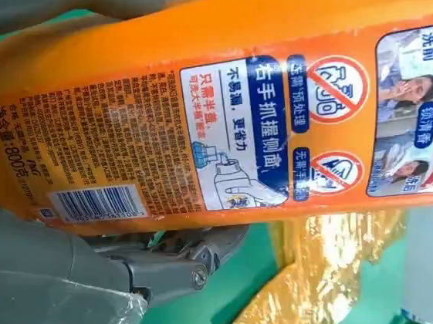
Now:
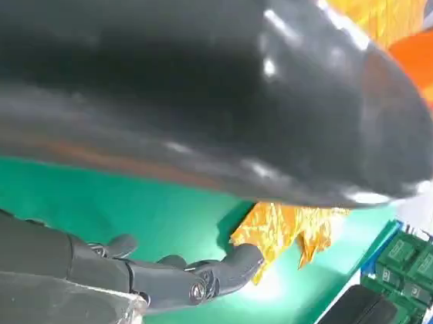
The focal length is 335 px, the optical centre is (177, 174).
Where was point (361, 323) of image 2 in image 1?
out of view
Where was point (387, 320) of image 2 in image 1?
out of view
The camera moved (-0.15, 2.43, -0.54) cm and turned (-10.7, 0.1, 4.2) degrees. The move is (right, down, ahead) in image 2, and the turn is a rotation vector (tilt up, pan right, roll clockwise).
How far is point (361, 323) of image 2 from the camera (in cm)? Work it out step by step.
In image 1: out of view, so can't triangulate
Estimated depth ≈ 72.4 cm
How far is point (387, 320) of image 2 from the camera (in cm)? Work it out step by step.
In image 1: out of view, so can't triangulate
Estimated depth ≈ 72.7 cm
